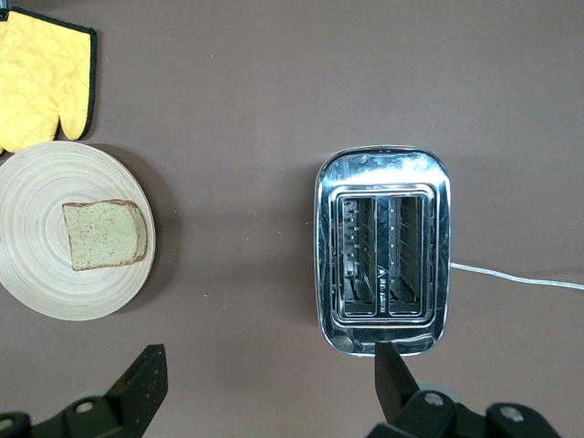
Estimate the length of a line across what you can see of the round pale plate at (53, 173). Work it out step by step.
Real span ~ 30.4 cm
Opposite edges: (77, 143), (77, 319)
Apparent span = 319 - 143 = 176 px
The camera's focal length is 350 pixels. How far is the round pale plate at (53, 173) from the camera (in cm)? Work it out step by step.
Distance from the camera = focal length * real span / apparent span = 350 * 30.4 / 176 = 60.5 cm
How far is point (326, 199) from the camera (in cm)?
40.1
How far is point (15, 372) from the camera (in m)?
0.666
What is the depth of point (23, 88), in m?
0.573
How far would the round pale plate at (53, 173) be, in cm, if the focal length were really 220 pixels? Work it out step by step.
Distance from the camera = focal length * real span / apparent span = 220 * 30.4 / 176 = 38.0 cm
